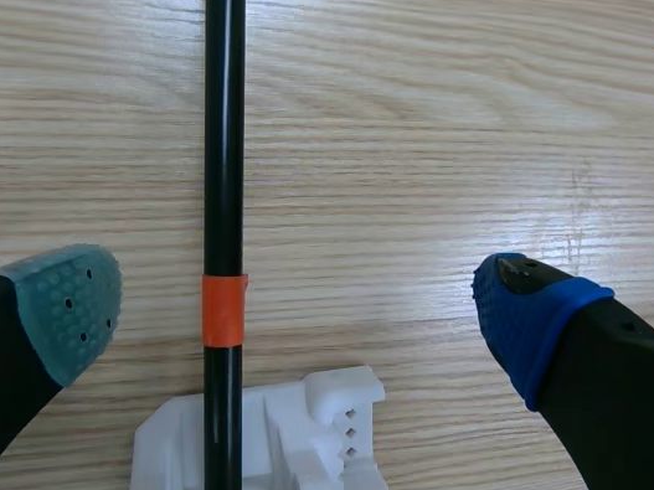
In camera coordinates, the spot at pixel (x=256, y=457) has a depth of 6.5 inches.
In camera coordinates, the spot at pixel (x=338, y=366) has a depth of 7.5 inches.
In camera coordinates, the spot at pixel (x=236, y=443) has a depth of 5.9 inches.
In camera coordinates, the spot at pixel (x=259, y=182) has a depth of 6.8 inches.
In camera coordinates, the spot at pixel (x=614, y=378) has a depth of 3.0 inches.
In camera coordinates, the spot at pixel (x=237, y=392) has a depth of 5.9 inches.
